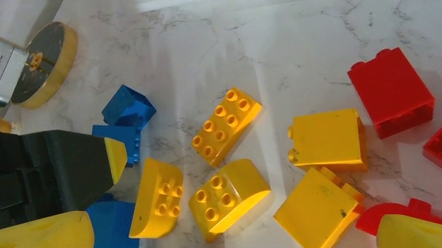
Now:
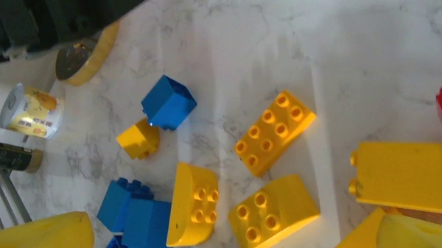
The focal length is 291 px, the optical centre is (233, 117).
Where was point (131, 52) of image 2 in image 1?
[90, 71]
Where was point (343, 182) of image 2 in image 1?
[285, 156]
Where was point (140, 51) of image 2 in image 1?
[99, 69]
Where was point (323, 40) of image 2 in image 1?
[263, 43]
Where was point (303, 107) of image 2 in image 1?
[249, 99]
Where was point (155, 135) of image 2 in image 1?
hidden
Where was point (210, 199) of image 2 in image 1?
[174, 194]
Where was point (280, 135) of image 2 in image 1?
[231, 125]
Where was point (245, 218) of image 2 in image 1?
[204, 201]
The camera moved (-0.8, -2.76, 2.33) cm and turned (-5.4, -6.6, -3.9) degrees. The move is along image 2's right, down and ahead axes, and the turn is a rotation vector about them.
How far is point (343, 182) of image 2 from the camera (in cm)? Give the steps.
Match in image 1: (285, 156)
Lens distortion: small
Without the rotation = (285, 156) rotated by (5.4, 6.6, 3.9) degrees = (318, 134)
Shift in y = 134 − 182 = -48 px
Pixels from centre = 134 − 117 = 17 px
Depth = (focal length × move down − pixels from centre × move ahead) / shift = (291 × (-2.76) − 17 × 2.33) / (-48) = (-803.16 − 39.61) / (-48) = -842.77 / (-48) = 17.6 cm
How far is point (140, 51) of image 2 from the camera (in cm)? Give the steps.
Match in image 1: (99, 69)
Lens distortion: small
Without the rotation = (99, 69) rotated by (5.4, 6.6, 3.9) degrees = (140, 35)
Shift in y = 35 − 51 = -16 px
Pixels from centre = 35 − 117 = -82 px
Depth = (focal length × move down − pixels from centre × move ahead) / shift = (291 × (-2.76) − (-82) × 2.33) / (-16) = (-803.16 − (-191.06)) / (-16) = -612.1 / (-16) = 38.3 cm
